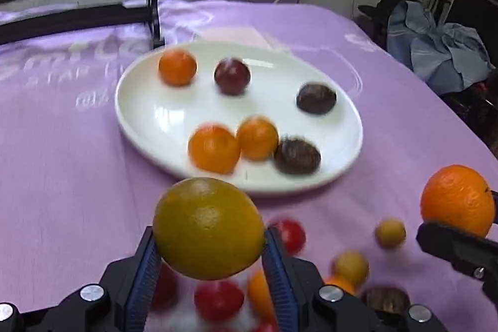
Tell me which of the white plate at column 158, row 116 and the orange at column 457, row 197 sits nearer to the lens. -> The orange.
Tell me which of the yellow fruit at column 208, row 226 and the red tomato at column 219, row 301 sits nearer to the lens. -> The yellow fruit.
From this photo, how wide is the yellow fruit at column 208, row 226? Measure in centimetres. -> Around 3.9 cm.
